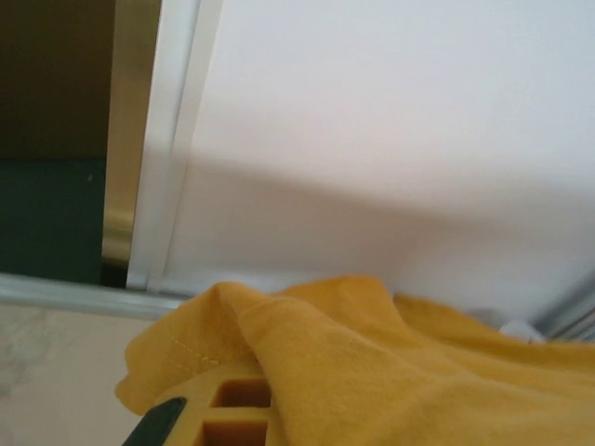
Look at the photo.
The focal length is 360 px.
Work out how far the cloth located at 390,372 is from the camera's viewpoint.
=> The z-distance from the camera to the cloth located at 390,372 is 7.1 cm.
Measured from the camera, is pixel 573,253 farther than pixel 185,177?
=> Yep.
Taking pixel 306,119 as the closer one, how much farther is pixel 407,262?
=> Behind pixel 306,119, at a greater camera distance, sits pixel 407,262, by 22.7 cm.
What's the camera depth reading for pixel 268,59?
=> Pixel 268,59 appears at a camera distance of 44.9 cm.
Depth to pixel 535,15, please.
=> Pixel 535,15 has a depth from the camera of 44.3 cm.
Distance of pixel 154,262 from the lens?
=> In this image, the depth of pixel 154,262 is roughly 66.2 cm.
